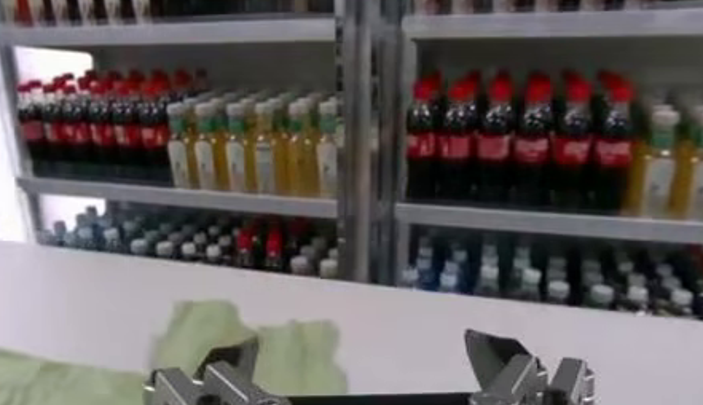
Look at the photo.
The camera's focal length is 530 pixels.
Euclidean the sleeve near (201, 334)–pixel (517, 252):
0.842 m
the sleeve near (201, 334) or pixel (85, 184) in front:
The sleeve near (201, 334)
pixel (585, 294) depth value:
1.049 m
